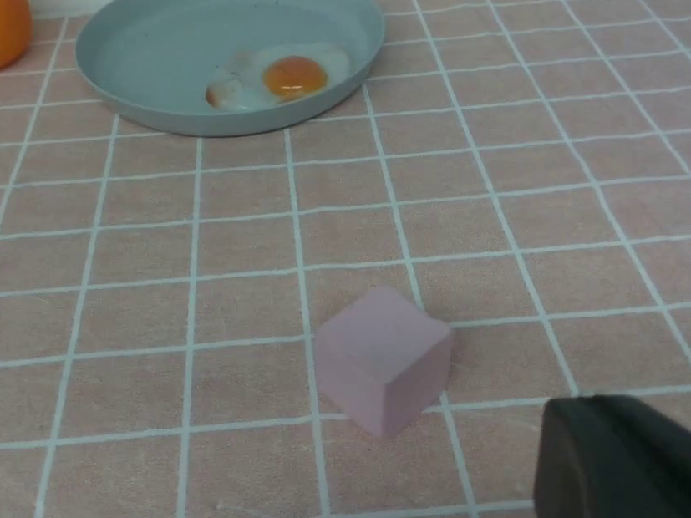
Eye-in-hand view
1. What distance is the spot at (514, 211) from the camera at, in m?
0.361 metres
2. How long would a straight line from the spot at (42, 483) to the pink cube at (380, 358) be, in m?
0.125 metres
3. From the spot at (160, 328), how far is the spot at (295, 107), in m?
0.153 metres
